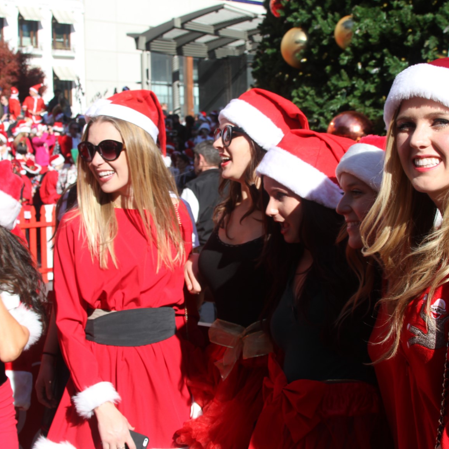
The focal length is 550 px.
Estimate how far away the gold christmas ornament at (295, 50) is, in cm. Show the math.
Edge pixels: (299, 27), (291, 66)
True size: about 38.3 cm
Size in pixels = sqrt((299 - 291)^2 + (66 - 27)^2) = 40 px
Distance = focal length * true size / size in pixels = 550 * 38.3 / 40 = 526.6 cm
